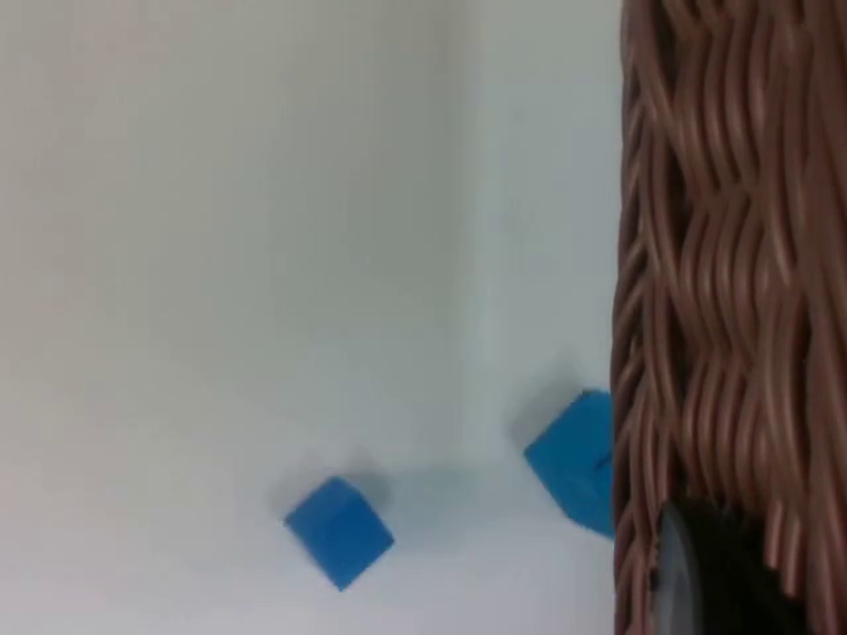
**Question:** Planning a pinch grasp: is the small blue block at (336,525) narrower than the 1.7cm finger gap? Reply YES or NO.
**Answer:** NO

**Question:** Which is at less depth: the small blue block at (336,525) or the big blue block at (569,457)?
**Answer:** the small blue block

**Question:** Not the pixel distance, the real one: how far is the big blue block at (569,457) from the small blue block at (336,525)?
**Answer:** 11.8cm

